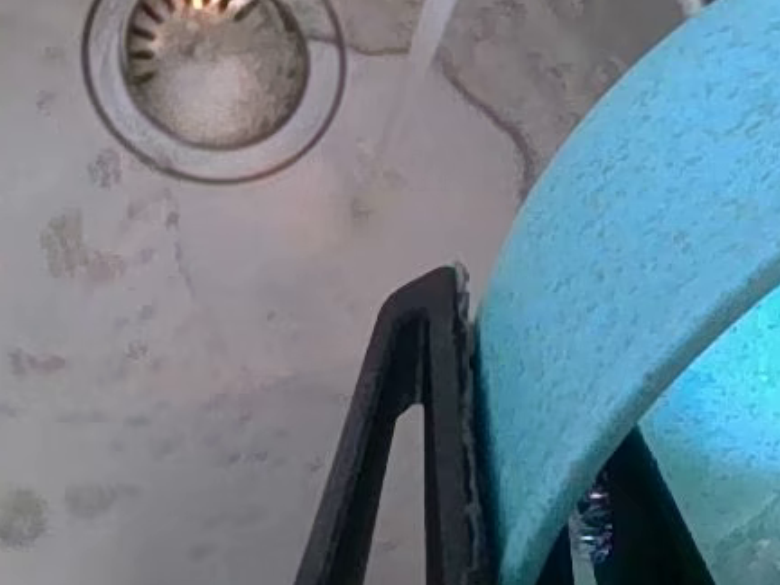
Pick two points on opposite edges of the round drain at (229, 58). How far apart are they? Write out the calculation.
True span ≈ 11.3 cm
Endpoints: (83, 58), (342, 58)
Span in pixels = 342 − 83 = 259 px
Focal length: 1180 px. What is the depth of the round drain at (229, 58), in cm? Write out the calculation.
Depth = focal length × true span / span in pixels = 1180 × 11.3 / 259 = 51.5 cm
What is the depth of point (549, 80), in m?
0.55
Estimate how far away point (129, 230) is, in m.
0.50
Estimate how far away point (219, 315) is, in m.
0.50
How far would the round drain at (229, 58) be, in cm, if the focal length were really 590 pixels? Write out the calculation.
Depth = focal length × true span / span in pixels = 590 × 11.3 / 259 = 25.7 cm
